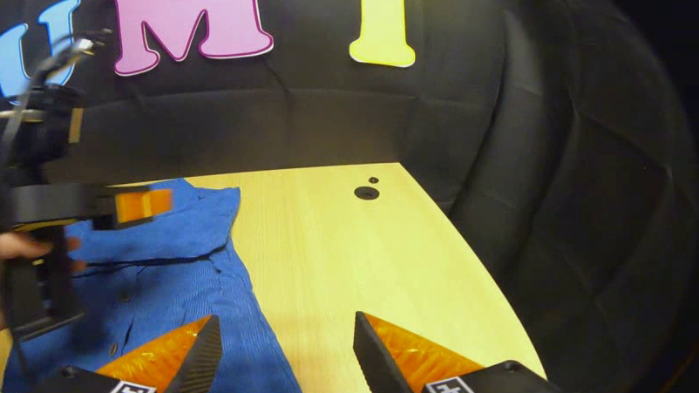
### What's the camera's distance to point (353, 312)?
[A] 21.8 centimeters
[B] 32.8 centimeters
[B]

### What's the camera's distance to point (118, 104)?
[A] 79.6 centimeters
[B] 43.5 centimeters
[B]

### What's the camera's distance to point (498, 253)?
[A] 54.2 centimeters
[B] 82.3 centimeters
[B]

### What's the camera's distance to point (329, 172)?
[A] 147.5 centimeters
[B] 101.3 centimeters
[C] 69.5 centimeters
[C]

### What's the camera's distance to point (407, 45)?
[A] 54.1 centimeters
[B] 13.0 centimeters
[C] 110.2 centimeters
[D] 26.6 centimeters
[A]

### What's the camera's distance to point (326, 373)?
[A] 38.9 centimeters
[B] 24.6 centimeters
[B]

